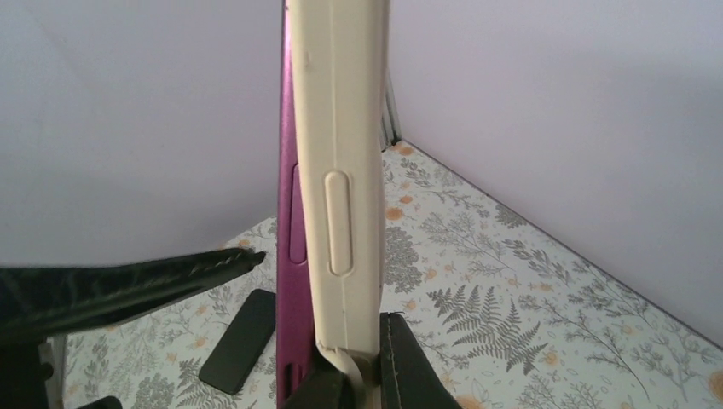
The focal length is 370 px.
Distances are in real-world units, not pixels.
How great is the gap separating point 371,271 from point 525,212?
0.565 meters

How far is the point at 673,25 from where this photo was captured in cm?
28.5

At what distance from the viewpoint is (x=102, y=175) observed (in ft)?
1.874

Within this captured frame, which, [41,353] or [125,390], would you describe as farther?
[125,390]

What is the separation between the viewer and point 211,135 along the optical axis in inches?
24.59

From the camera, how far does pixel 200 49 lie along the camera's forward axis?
1.798 ft

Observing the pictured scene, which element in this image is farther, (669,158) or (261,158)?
(261,158)

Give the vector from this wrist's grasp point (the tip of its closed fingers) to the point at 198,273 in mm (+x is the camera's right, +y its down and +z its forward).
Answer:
(-50, -15, 11)

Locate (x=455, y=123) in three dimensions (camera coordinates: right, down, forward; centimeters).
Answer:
(15.5, -14.2, 61.1)

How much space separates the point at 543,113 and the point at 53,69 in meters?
0.630

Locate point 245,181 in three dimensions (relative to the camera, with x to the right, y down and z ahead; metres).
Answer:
(-0.226, -0.050, 0.706)

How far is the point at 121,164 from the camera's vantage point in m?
0.576

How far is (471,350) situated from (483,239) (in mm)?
176

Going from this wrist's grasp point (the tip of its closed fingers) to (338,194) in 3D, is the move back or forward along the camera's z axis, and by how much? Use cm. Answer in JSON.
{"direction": "back", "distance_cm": 3.9}

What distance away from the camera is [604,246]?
0.467m

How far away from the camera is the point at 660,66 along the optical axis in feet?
1.009

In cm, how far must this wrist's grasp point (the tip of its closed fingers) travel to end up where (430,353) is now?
39.8

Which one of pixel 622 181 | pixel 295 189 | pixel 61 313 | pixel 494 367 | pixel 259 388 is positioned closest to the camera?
pixel 295 189

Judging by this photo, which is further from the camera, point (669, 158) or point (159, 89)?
point (159, 89)

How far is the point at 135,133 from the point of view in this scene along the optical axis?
56.3cm

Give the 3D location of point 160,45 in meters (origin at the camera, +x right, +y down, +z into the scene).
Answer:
(-0.290, -0.232, 0.519)

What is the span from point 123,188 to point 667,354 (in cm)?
77.8

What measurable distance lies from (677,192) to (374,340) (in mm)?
414

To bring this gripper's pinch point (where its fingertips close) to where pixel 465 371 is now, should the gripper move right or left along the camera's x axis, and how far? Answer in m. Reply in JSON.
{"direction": "right", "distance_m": 0.120}

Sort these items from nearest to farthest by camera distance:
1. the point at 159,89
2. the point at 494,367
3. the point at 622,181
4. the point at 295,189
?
1. the point at 295,189
2. the point at 622,181
3. the point at 494,367
4. the point at 159,89

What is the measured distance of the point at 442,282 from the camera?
1.711ft

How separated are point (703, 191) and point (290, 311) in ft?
1.369
